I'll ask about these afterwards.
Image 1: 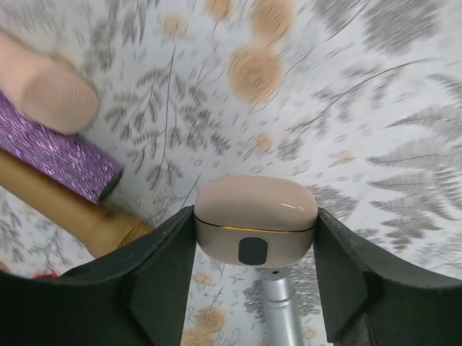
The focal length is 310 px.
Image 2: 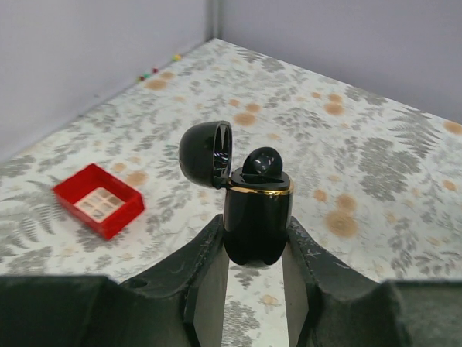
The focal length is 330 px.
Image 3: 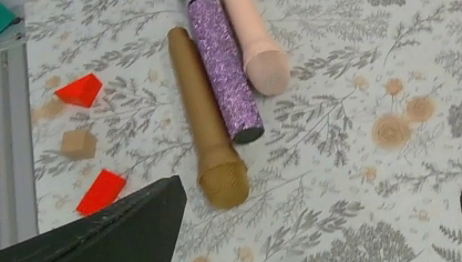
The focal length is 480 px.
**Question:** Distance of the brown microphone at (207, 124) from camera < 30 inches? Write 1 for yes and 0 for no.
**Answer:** 1

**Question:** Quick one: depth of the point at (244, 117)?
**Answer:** 19.5 inches

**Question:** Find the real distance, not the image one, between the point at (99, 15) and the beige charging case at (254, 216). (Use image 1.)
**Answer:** 8.4 inches

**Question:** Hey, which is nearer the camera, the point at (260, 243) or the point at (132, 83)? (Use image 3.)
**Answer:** The point at (260, 243)

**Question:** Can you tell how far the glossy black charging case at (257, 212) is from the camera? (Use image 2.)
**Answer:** 4.0 inches

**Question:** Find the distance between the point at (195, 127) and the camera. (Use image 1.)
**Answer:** 10.0 inches

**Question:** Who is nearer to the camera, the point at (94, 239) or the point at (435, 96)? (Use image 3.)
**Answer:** The point at (94, 239)

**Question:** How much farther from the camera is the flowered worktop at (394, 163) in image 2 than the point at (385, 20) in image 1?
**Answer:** 13.3 inches

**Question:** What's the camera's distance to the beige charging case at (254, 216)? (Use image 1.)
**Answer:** 4.8 inches

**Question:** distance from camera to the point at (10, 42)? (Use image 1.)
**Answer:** 9.3 inches

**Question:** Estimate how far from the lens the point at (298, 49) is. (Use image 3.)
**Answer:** 21.9 inches

